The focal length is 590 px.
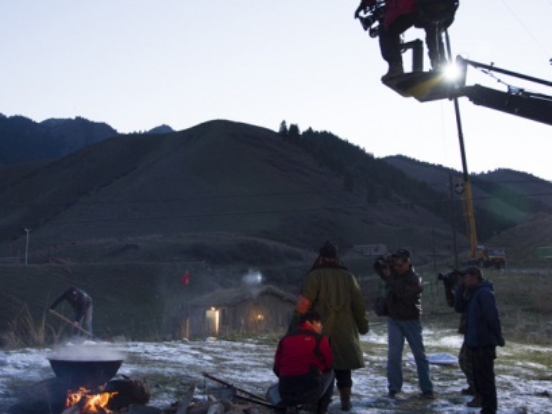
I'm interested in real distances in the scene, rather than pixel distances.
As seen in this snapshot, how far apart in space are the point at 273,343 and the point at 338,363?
8097mm

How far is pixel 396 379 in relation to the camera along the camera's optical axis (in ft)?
28.2

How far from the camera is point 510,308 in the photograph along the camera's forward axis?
30.6 metres

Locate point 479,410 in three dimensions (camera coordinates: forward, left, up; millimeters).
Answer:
(7828, -2615, -2620)

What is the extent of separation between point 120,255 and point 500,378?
197 feet

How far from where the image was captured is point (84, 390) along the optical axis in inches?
273

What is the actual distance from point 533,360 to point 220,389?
8993 mm

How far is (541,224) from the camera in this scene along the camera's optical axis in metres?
80.4

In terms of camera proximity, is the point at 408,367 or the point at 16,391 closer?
the point at 16,391

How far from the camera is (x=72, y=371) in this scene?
687cm

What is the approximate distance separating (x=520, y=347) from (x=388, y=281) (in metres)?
9.86

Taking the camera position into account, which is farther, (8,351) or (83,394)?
(8,351)

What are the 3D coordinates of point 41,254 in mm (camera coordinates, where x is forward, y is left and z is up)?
(72581, 29005, -5835)

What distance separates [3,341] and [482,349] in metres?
10.0

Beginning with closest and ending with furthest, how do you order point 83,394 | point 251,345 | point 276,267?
point 83,394
point 251,345
point 276,267

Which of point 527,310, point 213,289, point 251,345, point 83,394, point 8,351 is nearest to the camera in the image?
point 83,394

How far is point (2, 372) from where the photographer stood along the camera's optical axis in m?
9.13

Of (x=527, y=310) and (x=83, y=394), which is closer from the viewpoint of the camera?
(x=83, y=394)

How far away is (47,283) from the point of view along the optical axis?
5097 centimetres

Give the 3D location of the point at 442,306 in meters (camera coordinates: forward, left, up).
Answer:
(34.44, -9.44, -5.68)

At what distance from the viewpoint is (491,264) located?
2093 inches

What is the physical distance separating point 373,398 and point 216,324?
2852cm

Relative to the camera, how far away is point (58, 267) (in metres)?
54.9
